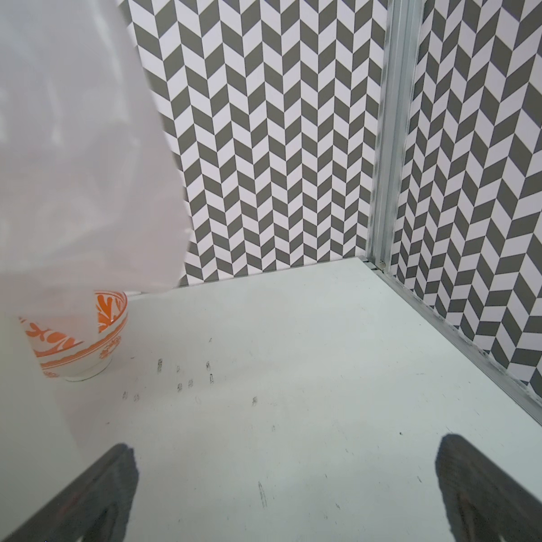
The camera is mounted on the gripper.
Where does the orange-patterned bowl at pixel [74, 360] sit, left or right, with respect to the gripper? Left.
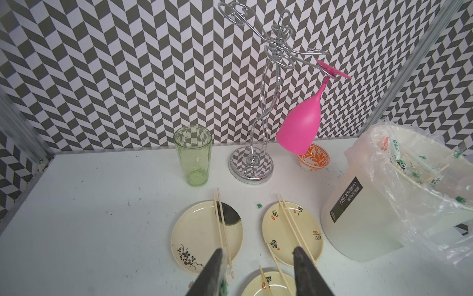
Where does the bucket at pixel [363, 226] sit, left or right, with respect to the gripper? Right.
